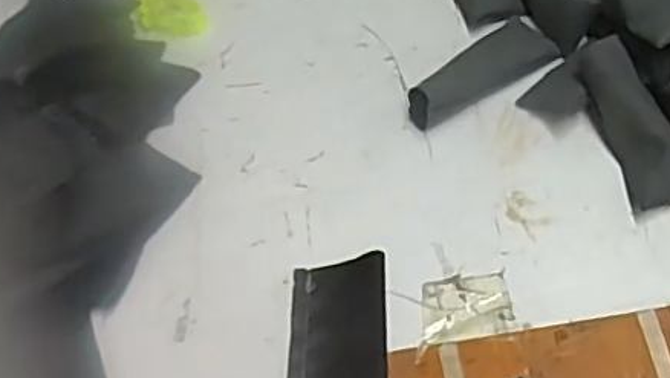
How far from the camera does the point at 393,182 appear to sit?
0.505 m

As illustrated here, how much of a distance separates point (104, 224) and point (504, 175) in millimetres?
234

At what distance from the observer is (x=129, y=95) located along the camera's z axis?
1.858 ft

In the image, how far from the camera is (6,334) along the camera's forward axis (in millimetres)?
476

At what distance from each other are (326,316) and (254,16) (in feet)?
0.825

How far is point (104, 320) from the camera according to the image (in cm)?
47.7

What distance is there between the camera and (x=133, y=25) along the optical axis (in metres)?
0.606

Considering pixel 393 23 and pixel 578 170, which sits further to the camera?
pixel 393 23

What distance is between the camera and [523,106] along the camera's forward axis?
0.523 meters

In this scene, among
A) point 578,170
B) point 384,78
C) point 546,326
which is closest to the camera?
point 546,326

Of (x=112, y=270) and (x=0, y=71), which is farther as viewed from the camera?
(x=0, y=71)

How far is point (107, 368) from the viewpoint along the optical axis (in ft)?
1.514

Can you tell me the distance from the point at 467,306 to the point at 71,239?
22.9 centimetres

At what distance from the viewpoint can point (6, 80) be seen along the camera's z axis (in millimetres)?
571

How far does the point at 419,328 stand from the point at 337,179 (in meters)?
0.113

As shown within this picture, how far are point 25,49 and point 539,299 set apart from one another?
1.244ft

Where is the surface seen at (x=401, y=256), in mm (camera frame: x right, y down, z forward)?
(37, 37, 474)

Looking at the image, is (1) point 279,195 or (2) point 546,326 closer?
(2) point 546,326

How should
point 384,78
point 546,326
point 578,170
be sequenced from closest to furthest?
point 546,326 < point 578,170 < point 384,78

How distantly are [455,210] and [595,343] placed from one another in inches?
4.48

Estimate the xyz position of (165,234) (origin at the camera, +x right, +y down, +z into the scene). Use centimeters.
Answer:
(-9.7, 2.6, 50.5)

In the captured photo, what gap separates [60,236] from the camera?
0.504 metres

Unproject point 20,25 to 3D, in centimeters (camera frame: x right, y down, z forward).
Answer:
(-22.1, -11.6, 62.2)
